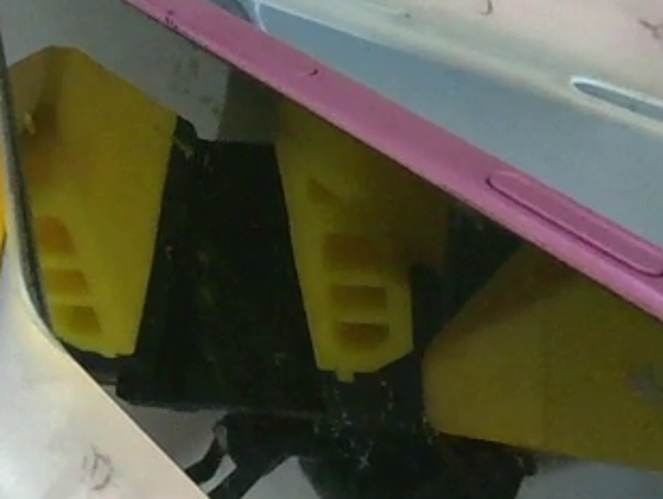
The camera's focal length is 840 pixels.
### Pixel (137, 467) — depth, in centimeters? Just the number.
17.6

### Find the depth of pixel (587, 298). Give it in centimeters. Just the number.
7.2

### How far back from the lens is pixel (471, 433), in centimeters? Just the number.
9.1

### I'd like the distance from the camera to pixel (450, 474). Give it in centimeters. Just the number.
9.7

